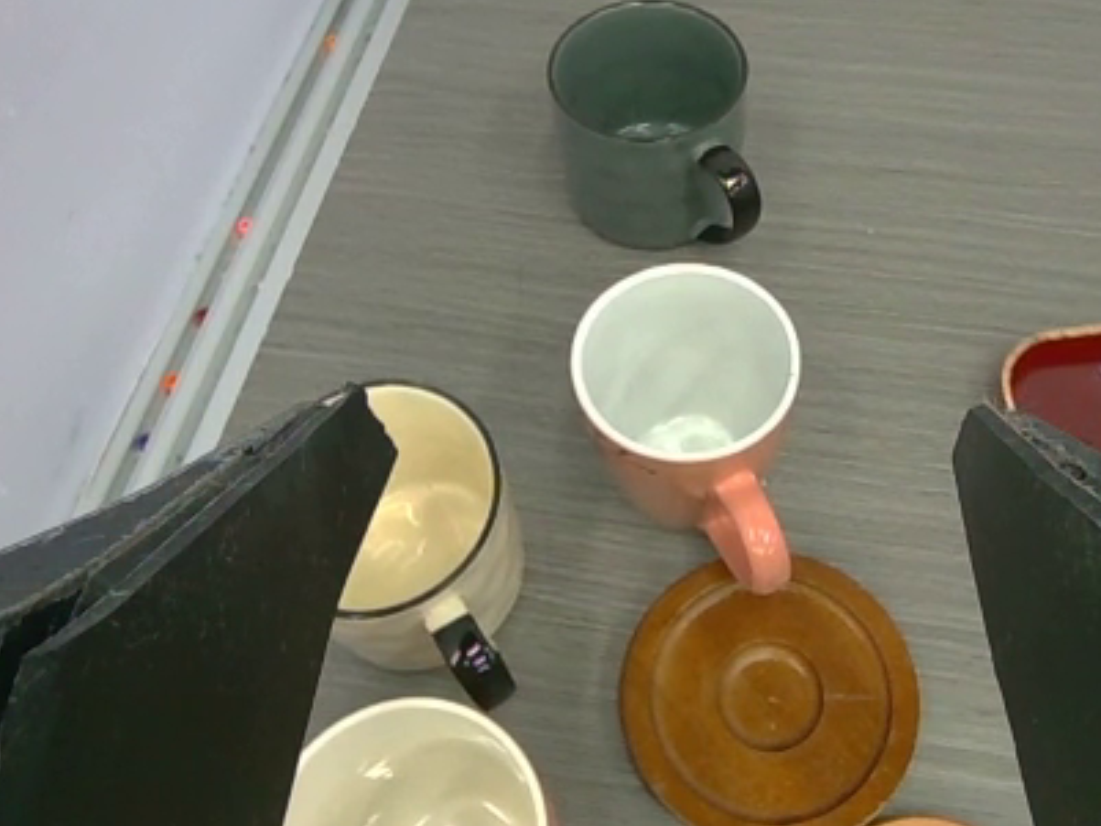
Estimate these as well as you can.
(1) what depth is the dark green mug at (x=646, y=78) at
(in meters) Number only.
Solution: 0.530
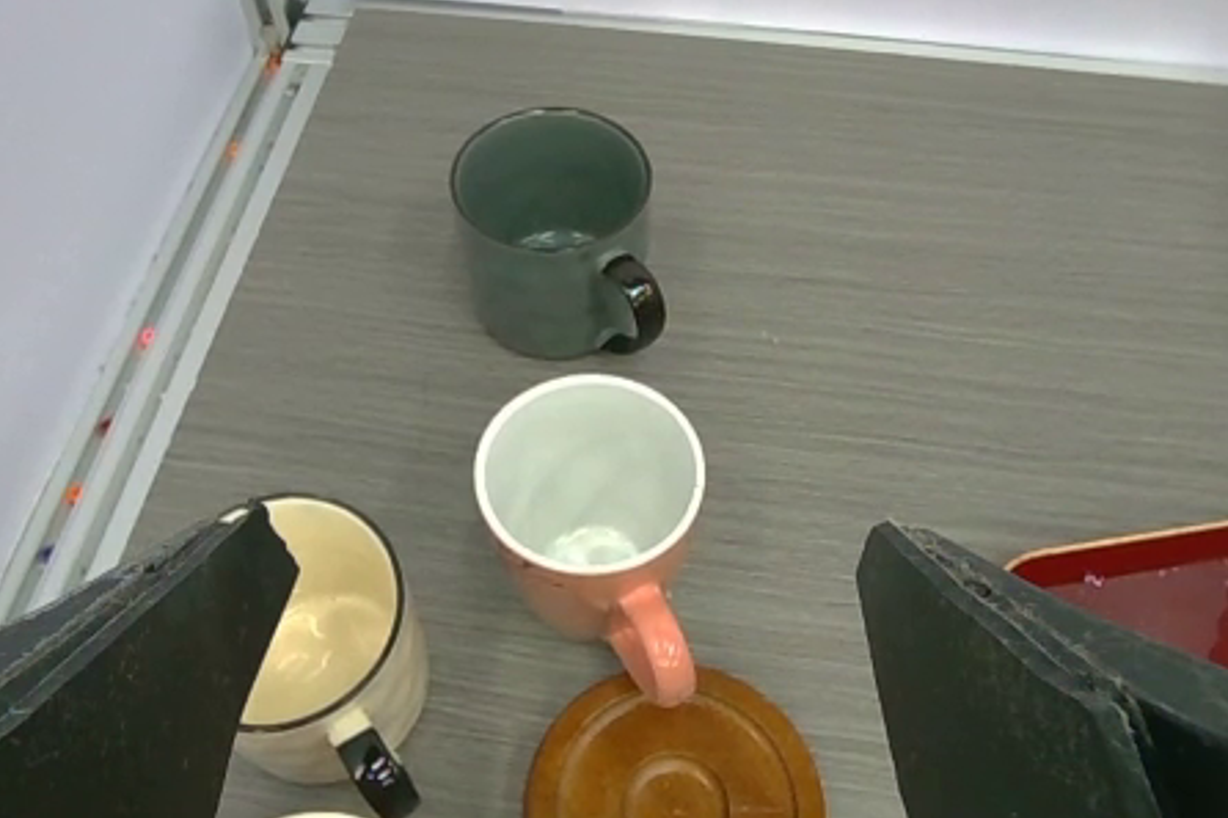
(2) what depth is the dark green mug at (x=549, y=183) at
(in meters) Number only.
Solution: 0.527
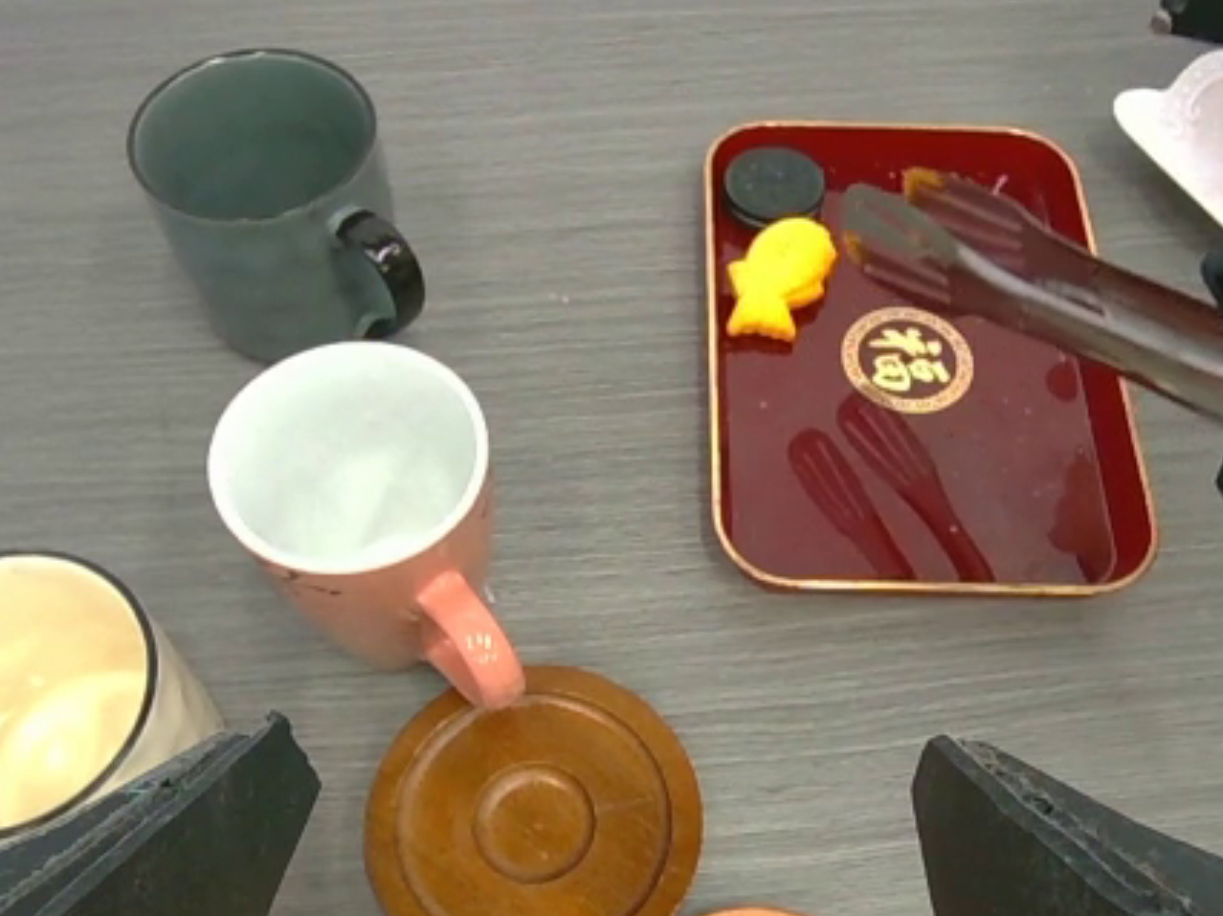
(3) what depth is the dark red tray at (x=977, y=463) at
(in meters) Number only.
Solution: 0.450
